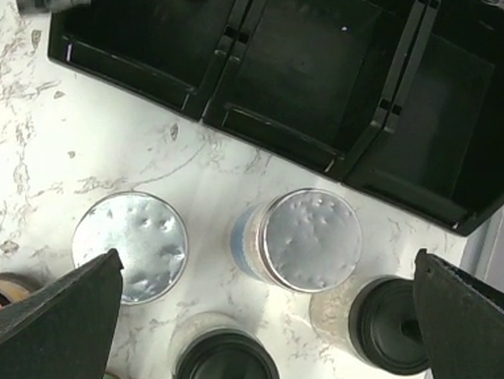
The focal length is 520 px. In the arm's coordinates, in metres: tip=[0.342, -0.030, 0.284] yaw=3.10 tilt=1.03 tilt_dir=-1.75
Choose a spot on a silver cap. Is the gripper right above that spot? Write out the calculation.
Silver cap: pixel (133, 222)
Spot straight below the gripper: (190, 271)
Error right in the image ≈ -0.041 m
Error up in the image ≈ 0.024 m
Image right, in the arm's axes = (cos(yaw), sin(yaw)) = (cos(3.10), sin(3.10)) = (-0.999, 0.042)
Image up, in the arm's axes = (-sin(yaw), cos(yaw)) = (-0.042, -0.999)
Move = error right × image right + error up × image up = -0.041 × (-0.999, 0.042) + 0.024 × (-0.042, -0.999) = (0.040, -0.026) m
New position = tip + move = (0.342, -0.030) + (0.040, -0.026) = (0.382, -0.056) m
Distance to move = √(0.040² + (-0.026)²) = 0.048 m
Lined up (within 0.02 m)? 0.048 ≥ 0.02, so no
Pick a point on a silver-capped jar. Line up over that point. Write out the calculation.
Silver-capped jar: pixel (294, 242)
Spot straight below the gripper: (190, 271)
Error right in the image ≈ 0.041 m
Error up in the image ≈ 0.015 m
Image right, in the arm's axes = (cos(yaw), sin(yaw)) = (cos(3.10), sin(3.10)) = (-0.999, 0.042)
Image up, in the arm's axes = (-sin(yaw), cos(yaw)) = (-0.042, -0.999)
Move = error right × image right + error up × image up = 0.041 × (-0.999, 0.042) + 0.015 × (-0.042, -0.999) = (-0.042, -0.013) m
New position = tip + move = (0.342, -0.030) + (-0.042, -0.013) = (0.300, -0.043) m
Distance to move = √((-0.042)² + (-0.013)²) = 0.044 m
Already lined up (within 0.02 m)? 0.044 ≥ 0.02, so no
